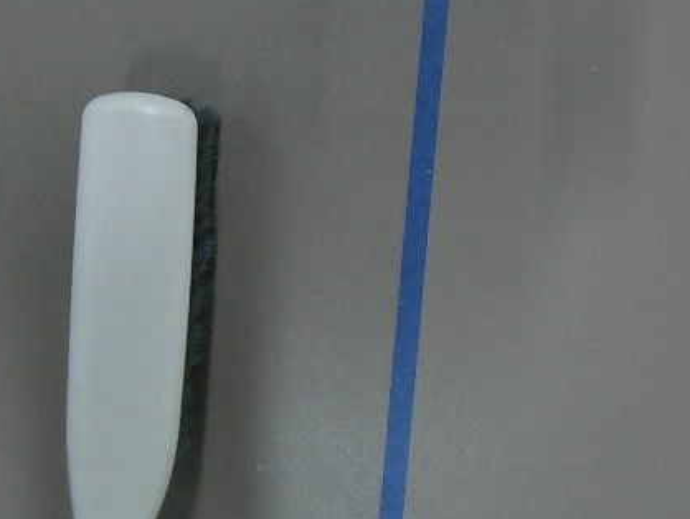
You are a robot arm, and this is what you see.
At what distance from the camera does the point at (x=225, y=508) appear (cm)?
32.8 cm
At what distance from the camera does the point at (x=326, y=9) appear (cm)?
30.4 cm
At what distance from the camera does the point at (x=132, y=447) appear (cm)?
27.0 cm
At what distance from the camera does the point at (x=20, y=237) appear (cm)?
31.8 cm
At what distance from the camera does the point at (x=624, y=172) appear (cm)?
30.8 cm
